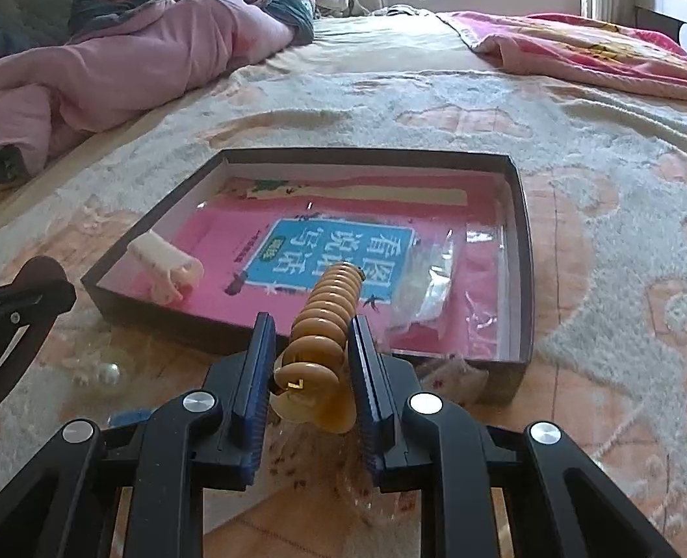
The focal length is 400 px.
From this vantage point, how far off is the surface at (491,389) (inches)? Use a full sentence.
The surface at (491,389) sits 7.4 inches from the camera.

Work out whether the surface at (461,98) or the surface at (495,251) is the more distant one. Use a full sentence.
Of the pair the surface at (461,98) and the surface at (495,251), the one farther out is the surface at (461,98).

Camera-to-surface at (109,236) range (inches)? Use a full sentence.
Relative to the camera, the surface at (109,236) sits at a depth of 14.5 inches.

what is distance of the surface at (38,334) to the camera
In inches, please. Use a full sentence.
The estimated depth of the surface at (38,334) from the camera is 6.2 inches.

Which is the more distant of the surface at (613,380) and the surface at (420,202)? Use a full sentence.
Out of the surface at (613,380) and the surface at (420,202), the one further from the camera is the surface at (420,202).

